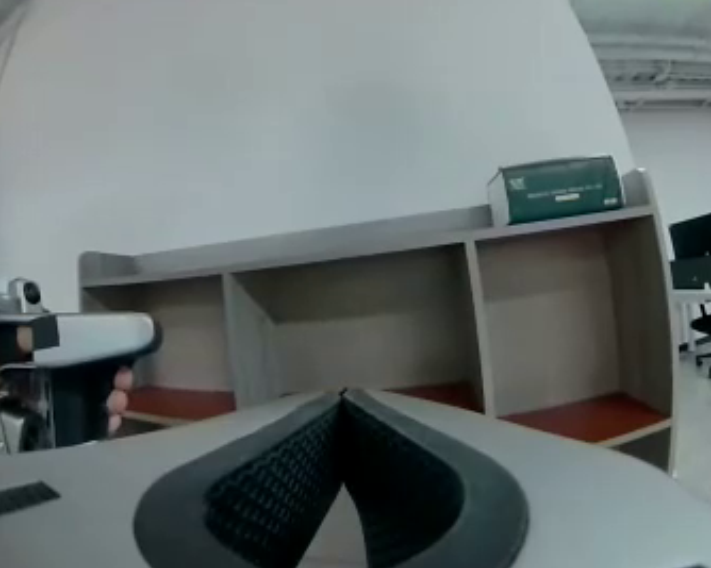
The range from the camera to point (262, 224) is 20.6 inches.
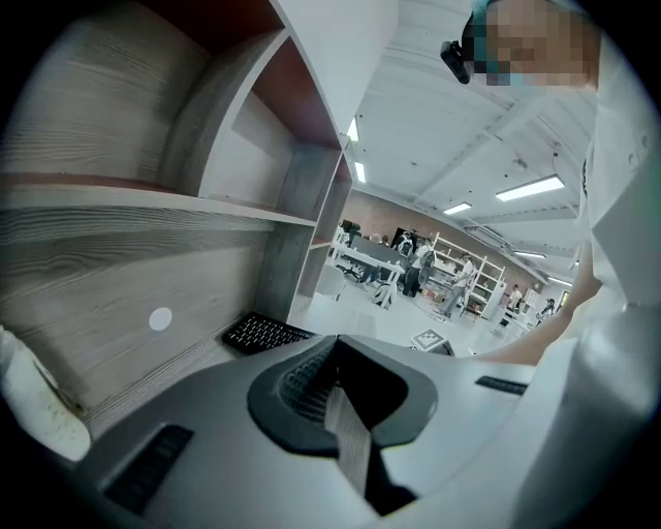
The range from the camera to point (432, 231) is 151.3 inches.
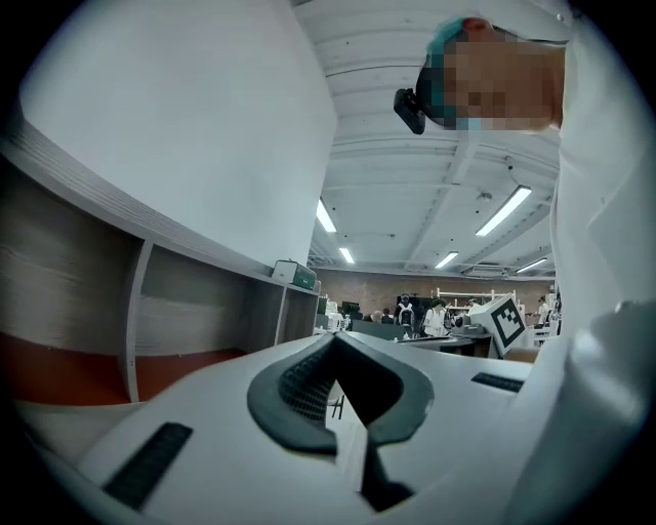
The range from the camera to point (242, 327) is 15.3 inches.
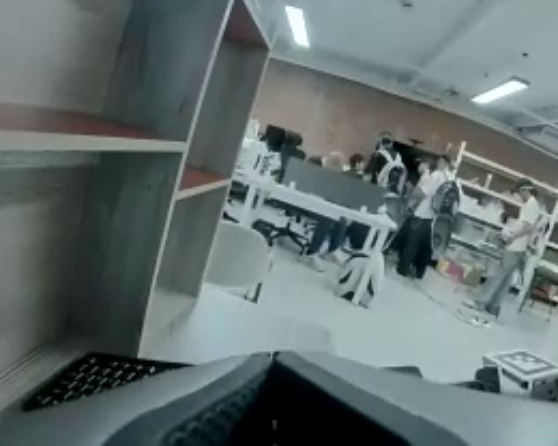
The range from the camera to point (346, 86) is 158.3 inches.
